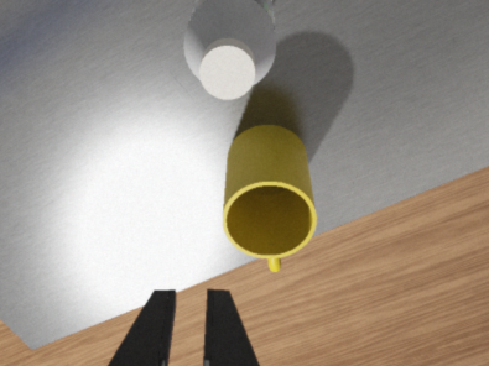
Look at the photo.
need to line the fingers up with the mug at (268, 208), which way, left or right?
right

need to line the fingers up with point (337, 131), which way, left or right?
right

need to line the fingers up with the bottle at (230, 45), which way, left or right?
right

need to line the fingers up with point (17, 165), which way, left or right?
left

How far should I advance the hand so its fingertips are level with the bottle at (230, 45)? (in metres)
about 0.167 m

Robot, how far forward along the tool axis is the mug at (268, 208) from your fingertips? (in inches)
about 11.9 in

